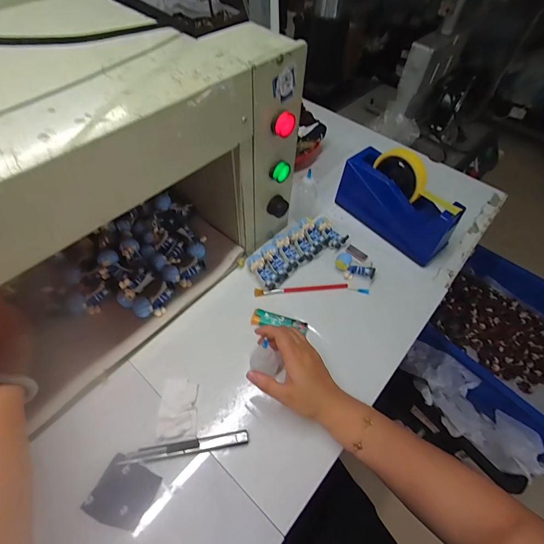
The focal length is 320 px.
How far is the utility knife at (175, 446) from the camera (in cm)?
36.7
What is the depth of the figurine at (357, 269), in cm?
50.8
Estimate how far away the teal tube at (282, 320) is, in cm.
45.3
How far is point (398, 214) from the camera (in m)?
0.510
